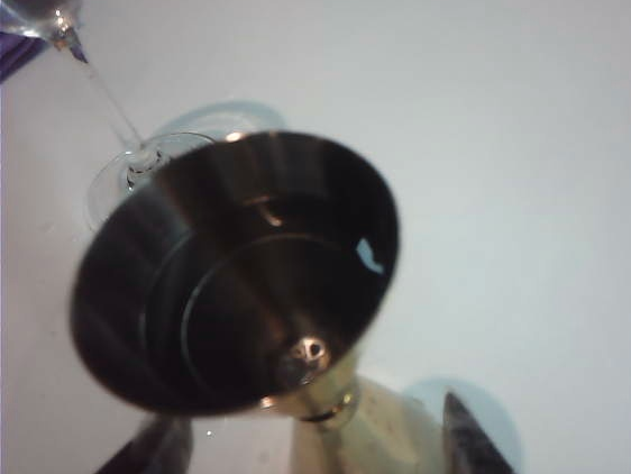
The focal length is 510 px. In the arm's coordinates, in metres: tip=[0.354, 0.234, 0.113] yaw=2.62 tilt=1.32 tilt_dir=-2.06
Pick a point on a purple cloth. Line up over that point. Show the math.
Purple cloth: at (18, 48)
Where the gripper would land: below the picture
Offset right in the picture: about -0.253 m
Offset up in the picture: about 0.285 m
Picture right, in the arm's axes = (cos(yaw), sin(yaw)) = (cos(2.62), sin(2.62)) = (-0.867, 0.498)
Picture up, in the arm's axes = (-sin(yaw), cos(yaw)) = (-0.498, -0.867)
Move = offset right * picture right + offset up * picture up = -0.253 * (-0.867, 0.498) + 0.285 * (-0.498, -0.867) = (0.077, -0.373) m
New position = tip + move = (0.354, 0.234) + (0.077, -0.373) = (0.431, -0.139) m
Length of the move = sqrt(0.077^2 + (-0.373)^2) = 0.381 m
Lined up before moving (within 0.02 m)? 0.381 >= 0.02, so no
